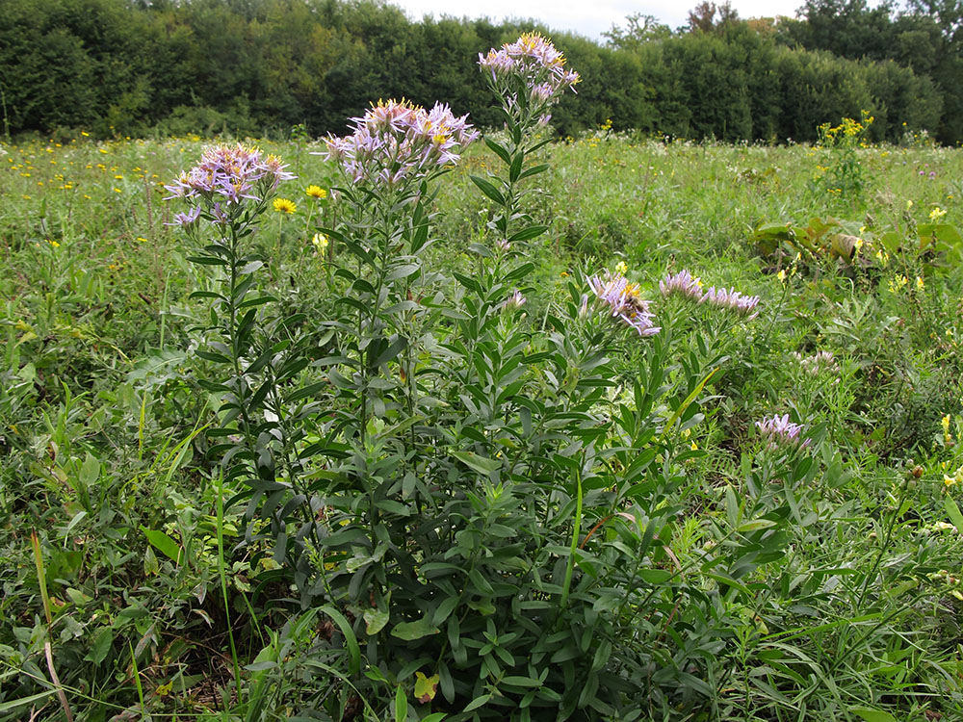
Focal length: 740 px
Along the camera's viewing axis, the clump of wildflowers at <401, 143> is 50 centimetres out.
The object referred to as the clump of wildflowers at <401, 143> is roughly 11 centimetres long.
The range from the camera to the green leaf at <348, 636> is 47 centimetres.
